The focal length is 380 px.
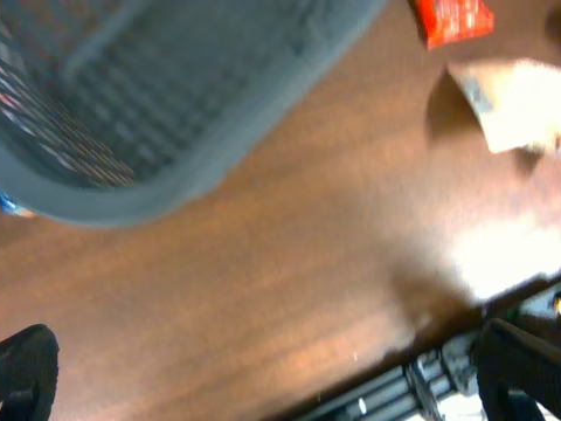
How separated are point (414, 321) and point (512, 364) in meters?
0.42

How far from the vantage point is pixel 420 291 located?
47.9 cm

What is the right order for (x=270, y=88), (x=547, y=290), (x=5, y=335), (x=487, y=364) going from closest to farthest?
(x=487, y=364) < (x=270, y=88) < (x=5, y=335) < (x=547, y=290)

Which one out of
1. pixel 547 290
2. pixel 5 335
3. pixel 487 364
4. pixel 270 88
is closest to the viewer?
pixel 487 364

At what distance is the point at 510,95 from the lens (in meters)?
0.45

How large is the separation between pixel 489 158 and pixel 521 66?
4.70 inches

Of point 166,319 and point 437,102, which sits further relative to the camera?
point 437,102

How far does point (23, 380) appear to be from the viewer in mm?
80

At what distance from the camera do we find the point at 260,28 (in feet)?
1.57

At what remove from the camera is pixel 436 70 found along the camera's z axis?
1.706 ft

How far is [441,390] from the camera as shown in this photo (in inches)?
17.71

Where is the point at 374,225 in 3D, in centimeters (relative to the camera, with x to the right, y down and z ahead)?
(12.1, 1.9, 48.6)

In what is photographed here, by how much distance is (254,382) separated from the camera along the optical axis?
450 mm

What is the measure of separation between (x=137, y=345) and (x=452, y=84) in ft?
1.74

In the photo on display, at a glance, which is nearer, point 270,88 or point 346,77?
point 270,88

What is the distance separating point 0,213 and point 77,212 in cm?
35.3

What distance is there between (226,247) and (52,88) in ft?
0.90

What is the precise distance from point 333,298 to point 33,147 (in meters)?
0.36

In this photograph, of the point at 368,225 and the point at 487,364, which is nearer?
the point at 487,364

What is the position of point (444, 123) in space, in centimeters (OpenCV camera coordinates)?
(22.3, -11.8, 51.1)

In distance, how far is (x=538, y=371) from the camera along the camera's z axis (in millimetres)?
73

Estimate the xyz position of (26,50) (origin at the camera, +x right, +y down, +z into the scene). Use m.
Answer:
(-0.300, -0.188, 0.446)

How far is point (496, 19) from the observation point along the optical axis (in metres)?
0.54
